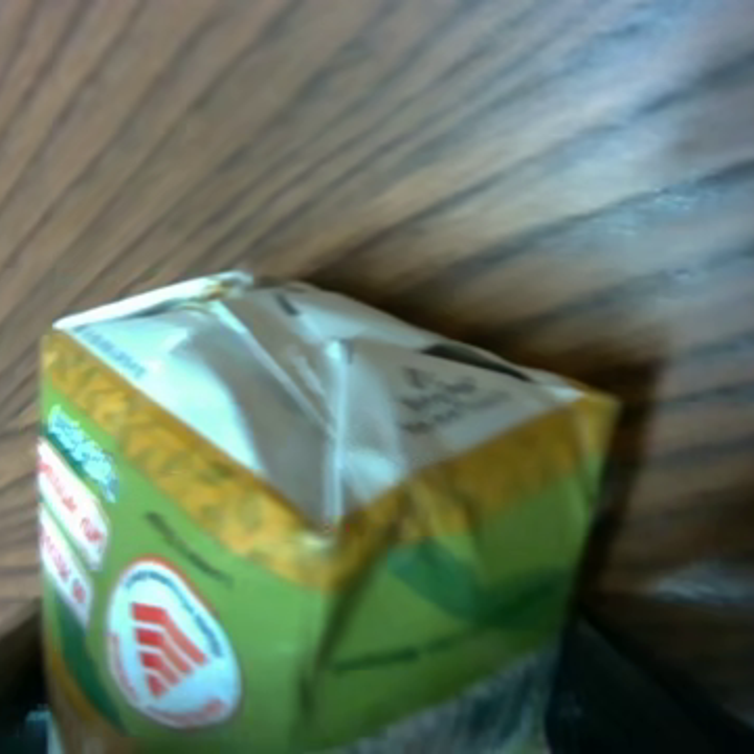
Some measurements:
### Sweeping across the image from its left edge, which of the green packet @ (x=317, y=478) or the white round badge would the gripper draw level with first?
the white round badge

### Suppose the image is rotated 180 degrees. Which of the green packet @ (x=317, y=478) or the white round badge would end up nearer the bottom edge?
the green packet

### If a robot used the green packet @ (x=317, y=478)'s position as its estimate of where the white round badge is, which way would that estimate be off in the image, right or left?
right

